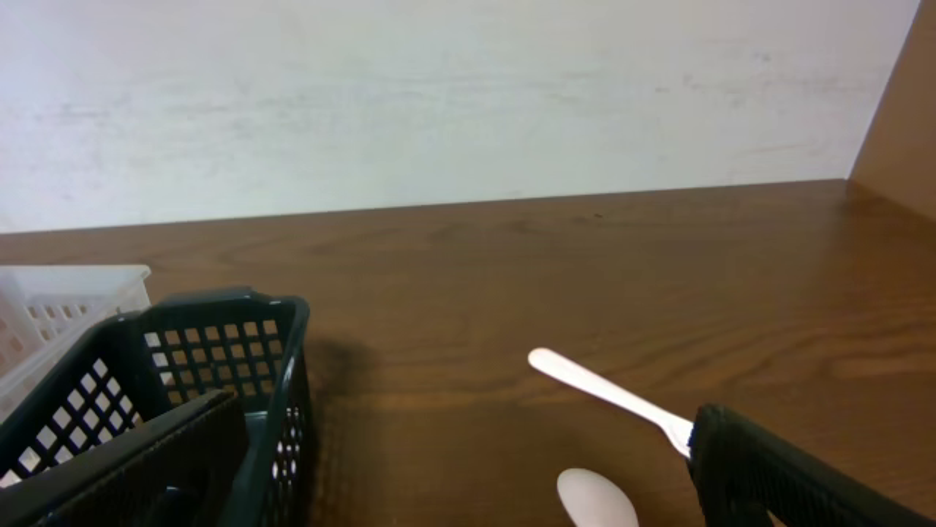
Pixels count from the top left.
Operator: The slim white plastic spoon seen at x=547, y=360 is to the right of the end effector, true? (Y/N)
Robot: Y.
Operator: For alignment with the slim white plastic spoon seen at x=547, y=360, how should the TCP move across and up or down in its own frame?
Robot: Go 6.1cm to the right and 14.4cm down.
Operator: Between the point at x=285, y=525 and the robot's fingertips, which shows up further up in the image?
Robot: In the image, the robot's fingertips appear further up.
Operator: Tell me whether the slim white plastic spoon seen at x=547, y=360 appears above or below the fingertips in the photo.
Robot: In the photo, the slim white plastic spoon seen at x=547, y=360 is above the fingertips.
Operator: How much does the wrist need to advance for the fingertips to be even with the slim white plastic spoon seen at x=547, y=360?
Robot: About 22.1cm, forward only.
